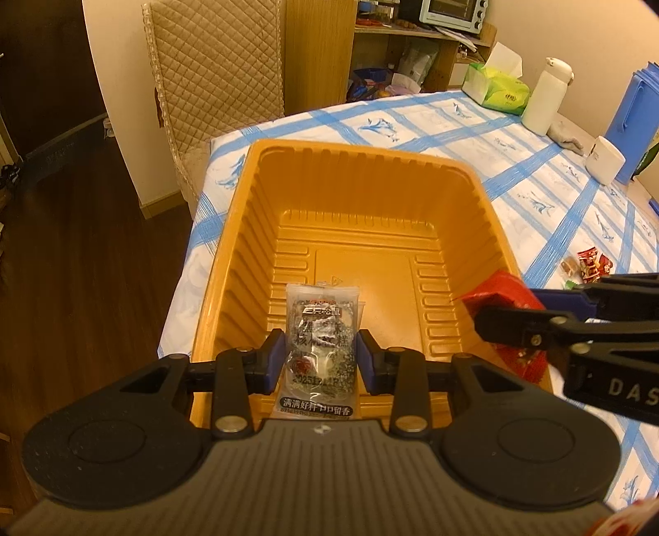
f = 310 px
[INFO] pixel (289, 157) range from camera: 262 millimetres
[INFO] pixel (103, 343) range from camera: 913 millimetres
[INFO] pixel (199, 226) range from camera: 283 millimetres
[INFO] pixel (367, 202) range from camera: 292 millimetres
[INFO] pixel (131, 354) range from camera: 909 millimetres
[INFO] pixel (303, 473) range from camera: 46 millimetres
